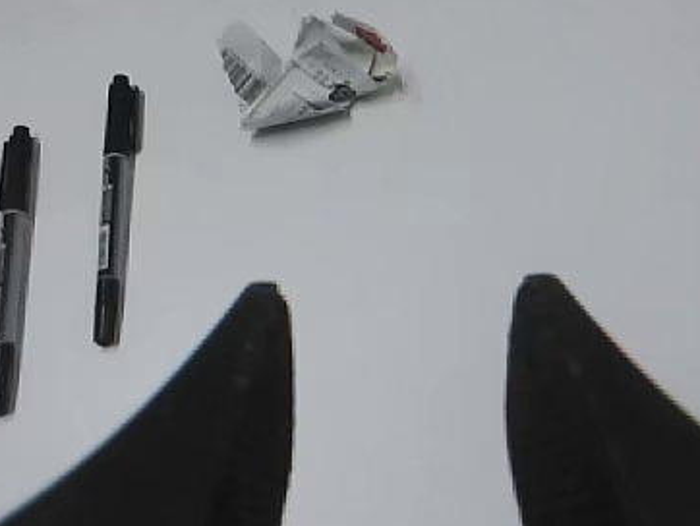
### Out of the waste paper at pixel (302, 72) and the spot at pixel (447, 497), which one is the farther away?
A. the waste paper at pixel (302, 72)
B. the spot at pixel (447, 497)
A. the waste paper at pixel (302, 72)

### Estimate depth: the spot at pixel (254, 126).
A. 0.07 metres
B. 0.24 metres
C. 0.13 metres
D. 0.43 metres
D. 0.43 metres

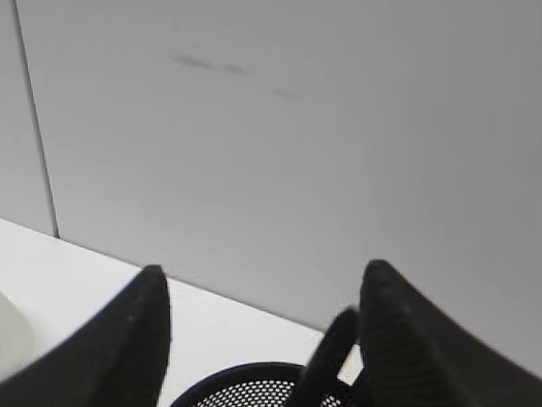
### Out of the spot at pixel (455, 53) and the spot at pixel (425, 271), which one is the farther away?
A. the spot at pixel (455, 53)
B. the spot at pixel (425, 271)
B. the spot at pixel (425, 271)

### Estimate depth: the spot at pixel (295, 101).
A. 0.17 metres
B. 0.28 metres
B. 0.28 metres

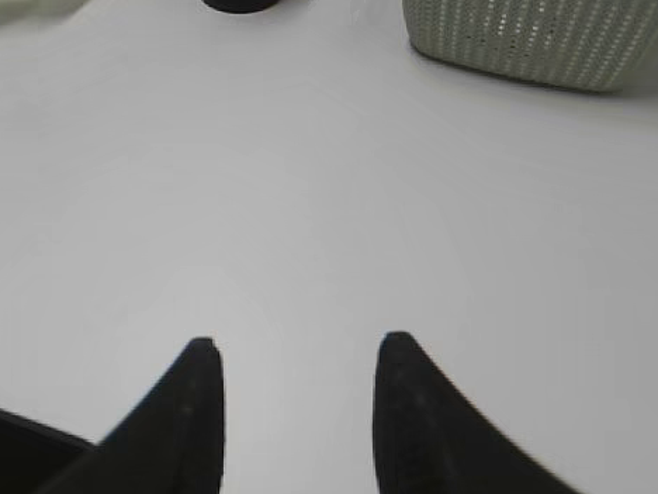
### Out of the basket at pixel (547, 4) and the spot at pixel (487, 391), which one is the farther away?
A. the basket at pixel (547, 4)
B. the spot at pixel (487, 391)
A. the basket at pixel (547, 4)

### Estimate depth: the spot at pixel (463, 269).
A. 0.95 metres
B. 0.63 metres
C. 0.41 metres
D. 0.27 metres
C. 0.41 metres

